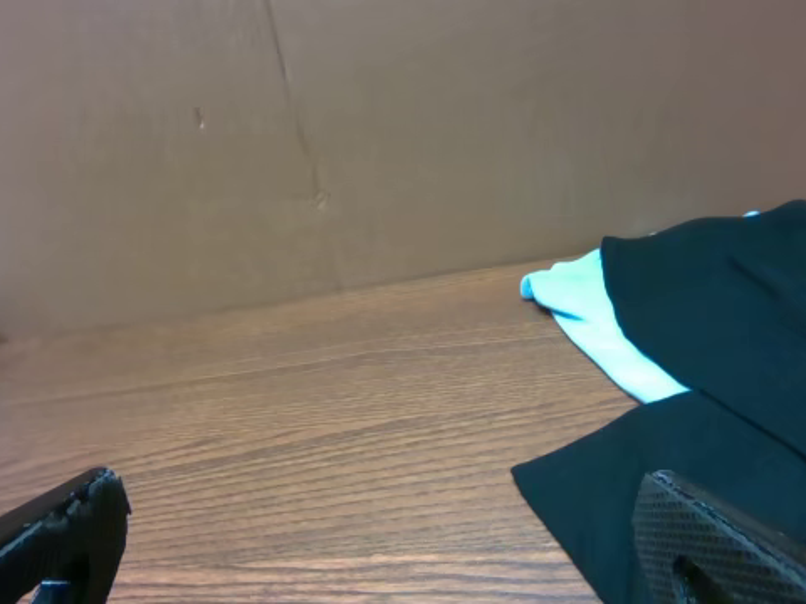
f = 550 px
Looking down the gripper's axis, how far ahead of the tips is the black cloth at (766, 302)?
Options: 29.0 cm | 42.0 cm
29.0 cm

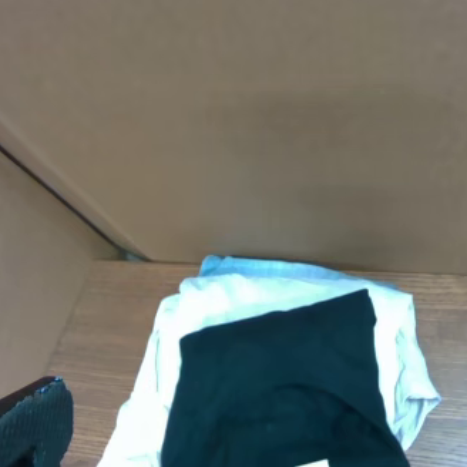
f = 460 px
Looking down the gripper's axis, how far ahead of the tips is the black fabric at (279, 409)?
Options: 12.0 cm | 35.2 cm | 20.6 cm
20.6 cm

